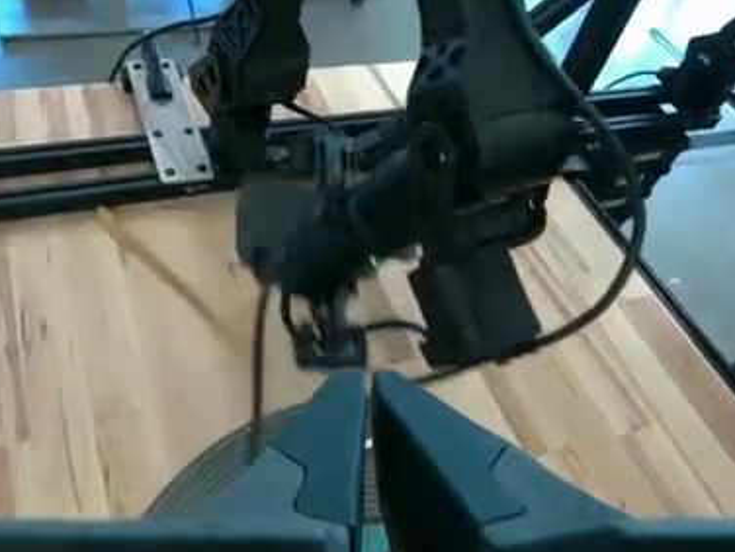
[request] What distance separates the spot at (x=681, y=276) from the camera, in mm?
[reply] 1964mm
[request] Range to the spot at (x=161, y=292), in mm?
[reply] 524mm
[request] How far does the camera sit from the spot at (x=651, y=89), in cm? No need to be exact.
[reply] 86cm
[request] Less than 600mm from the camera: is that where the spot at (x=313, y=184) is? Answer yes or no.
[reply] yes
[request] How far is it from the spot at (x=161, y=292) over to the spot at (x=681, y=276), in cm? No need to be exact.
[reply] 182cm
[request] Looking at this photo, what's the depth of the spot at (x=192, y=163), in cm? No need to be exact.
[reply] 60cm
